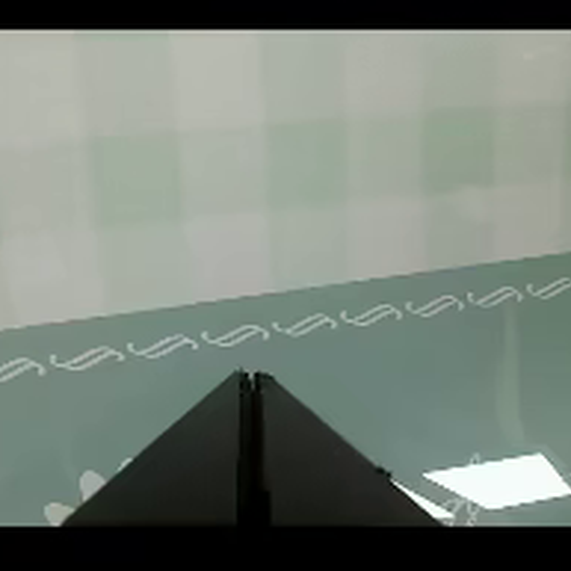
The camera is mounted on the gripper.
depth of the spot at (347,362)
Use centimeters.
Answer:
35.9 cm.
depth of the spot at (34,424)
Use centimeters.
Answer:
32.1 cm.
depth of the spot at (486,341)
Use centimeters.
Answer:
38.0 cm.
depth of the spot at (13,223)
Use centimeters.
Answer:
29.9 cm.
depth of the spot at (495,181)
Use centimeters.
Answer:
35.9 cm.
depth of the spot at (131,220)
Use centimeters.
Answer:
31.2 cm.
